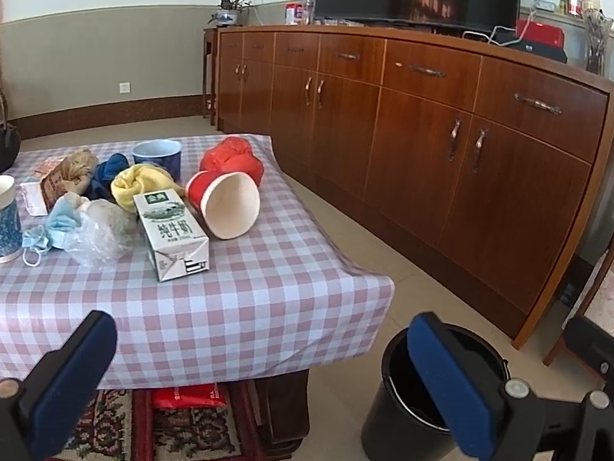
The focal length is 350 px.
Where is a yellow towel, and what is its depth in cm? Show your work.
Pixel: (144, 177)
Edge pixels: (113, 196), (171, 177)
Apparent size = sqrt((171 - 113)**2 + (196 - 177)**2) = 61 px
Real size ~ 7.8 cm
Distance = focal length * real size / apparent size = 350 * 7.8 / 61 = 44.8 cm
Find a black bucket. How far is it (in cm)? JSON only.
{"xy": [406, 436], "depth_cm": 42.5}
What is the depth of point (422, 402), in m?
0.618
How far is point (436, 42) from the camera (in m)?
0.856
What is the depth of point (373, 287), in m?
0.339
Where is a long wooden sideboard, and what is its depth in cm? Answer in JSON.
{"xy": [469, 153], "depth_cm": 85.9}
